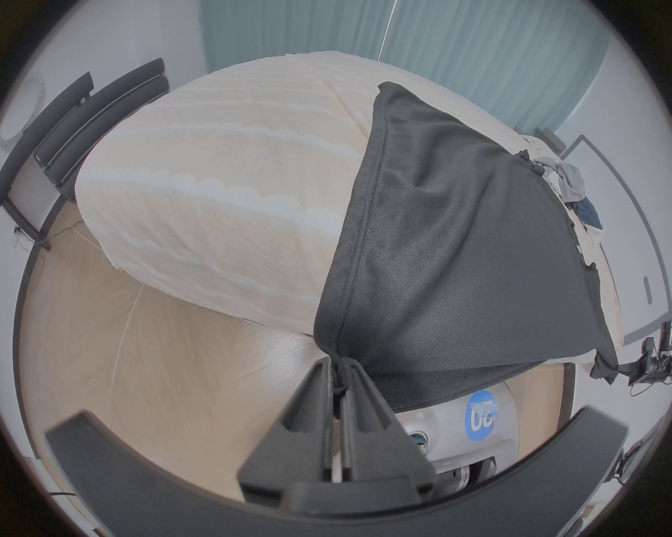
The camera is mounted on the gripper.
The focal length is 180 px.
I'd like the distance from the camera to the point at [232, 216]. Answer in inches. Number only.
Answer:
4.3
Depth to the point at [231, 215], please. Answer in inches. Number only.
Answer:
4.3
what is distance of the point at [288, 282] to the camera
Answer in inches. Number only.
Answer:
5.4
